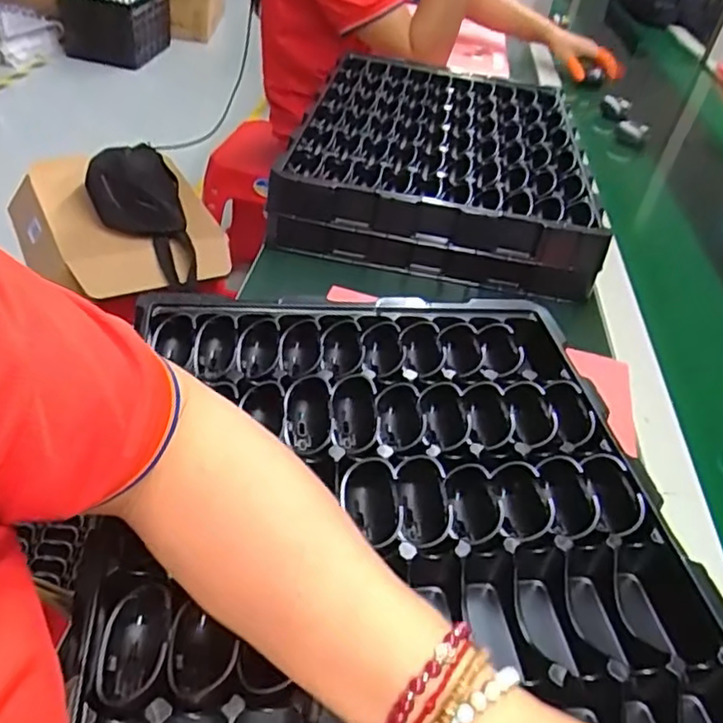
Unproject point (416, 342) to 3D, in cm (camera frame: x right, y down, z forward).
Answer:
(4.4, -1.6, 50.9)

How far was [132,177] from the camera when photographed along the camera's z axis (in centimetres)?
101.3

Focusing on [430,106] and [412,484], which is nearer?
[412,484]

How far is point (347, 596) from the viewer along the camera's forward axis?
258mm

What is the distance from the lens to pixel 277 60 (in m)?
1.064

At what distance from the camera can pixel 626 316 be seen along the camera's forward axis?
65.5cm

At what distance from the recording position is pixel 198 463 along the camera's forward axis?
0.934ft

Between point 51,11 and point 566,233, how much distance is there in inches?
85.35

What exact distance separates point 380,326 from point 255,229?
40.06 inches

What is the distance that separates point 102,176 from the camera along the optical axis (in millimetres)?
1006

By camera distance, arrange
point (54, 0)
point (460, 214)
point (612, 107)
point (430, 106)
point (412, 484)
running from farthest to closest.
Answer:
point (54, 0) → point (612, 107) → point (430, 106) → point (460, 214) → point (412, 484)

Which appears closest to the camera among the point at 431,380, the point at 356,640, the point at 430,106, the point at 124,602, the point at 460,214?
the point at 356,640

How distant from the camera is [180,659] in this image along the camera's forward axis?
1.017ft

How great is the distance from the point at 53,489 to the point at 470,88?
2.458 feet

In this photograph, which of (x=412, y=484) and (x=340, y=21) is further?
(x=340, y=21)

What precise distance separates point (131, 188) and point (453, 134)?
530 mm

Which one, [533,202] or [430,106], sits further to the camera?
[430,106]

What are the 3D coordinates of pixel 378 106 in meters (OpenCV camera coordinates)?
(0.021, -0.316, 0.784)

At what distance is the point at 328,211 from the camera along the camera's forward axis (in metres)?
0.606

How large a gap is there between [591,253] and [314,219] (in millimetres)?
265

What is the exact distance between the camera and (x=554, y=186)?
69.8 centimetres

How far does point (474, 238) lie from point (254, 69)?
86.1 centimetres

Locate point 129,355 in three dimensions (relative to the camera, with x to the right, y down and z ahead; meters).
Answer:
(-0.100, -0.003, 0.272)
